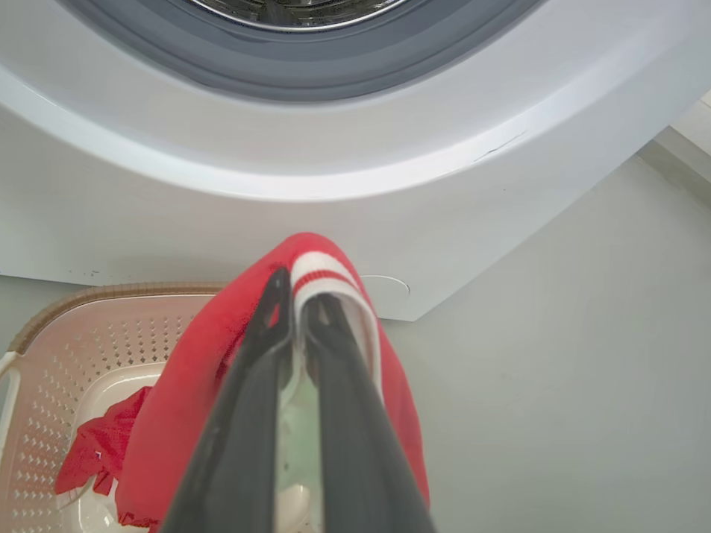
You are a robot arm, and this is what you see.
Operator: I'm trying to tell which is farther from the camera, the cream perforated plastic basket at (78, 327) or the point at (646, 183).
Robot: It would be the point at (646, 183).
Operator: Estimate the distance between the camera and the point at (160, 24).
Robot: The depth is 208mm.
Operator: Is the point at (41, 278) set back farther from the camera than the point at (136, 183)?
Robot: yes
